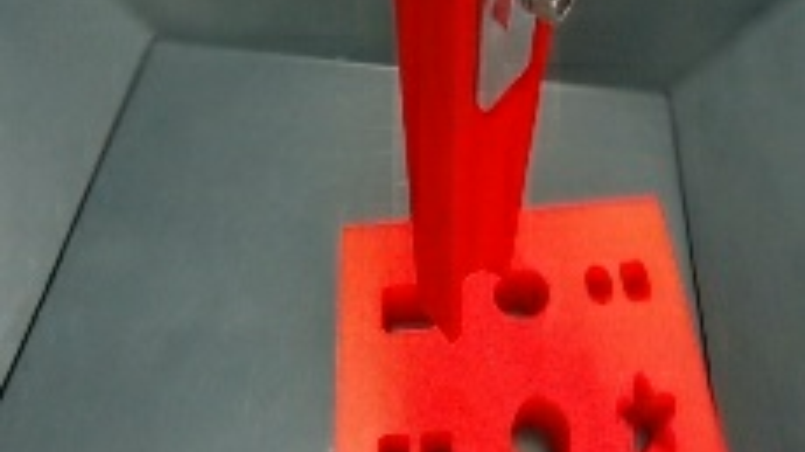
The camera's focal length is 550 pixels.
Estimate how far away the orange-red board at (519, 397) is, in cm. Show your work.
Actual size ≈ 22.8 cm
Endpoints: (337, 397), (708, 397)
Apparent size = 708 − 337 = 371 px
Distance = focal length × actual size ÷ apparent size = 550 × 22.8 ÷ 371 = 33.8 cm
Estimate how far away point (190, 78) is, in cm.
50.8
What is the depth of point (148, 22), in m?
0.518
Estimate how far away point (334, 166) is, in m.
0.467
